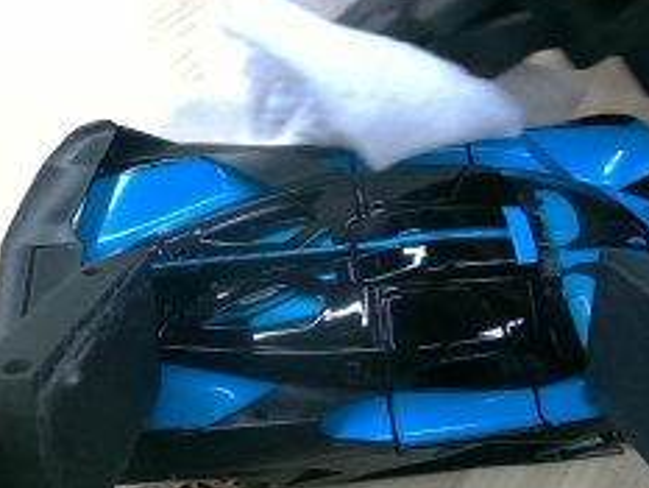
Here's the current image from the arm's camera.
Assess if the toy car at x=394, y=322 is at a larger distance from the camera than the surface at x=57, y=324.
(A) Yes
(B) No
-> (A)
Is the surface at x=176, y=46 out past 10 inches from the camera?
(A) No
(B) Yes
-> (A)
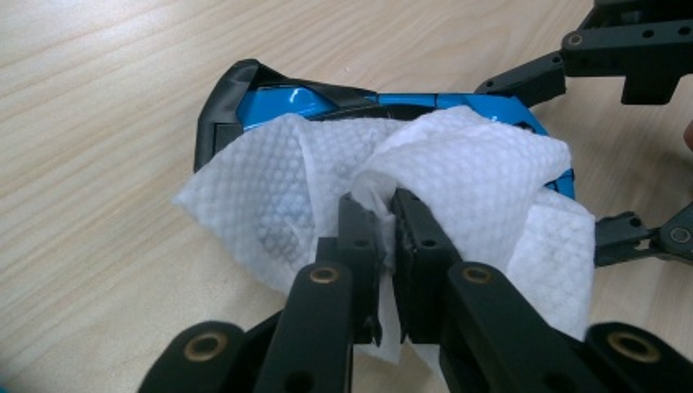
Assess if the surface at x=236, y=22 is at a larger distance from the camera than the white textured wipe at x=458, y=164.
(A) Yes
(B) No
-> (A)
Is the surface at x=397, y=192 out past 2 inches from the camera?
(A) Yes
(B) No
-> (A)
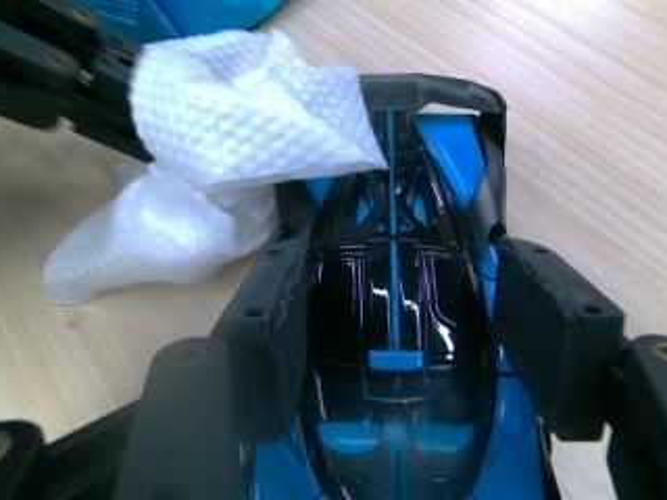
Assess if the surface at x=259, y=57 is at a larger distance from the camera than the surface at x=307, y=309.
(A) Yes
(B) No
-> (A)
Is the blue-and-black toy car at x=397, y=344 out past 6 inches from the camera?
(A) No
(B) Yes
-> (A)
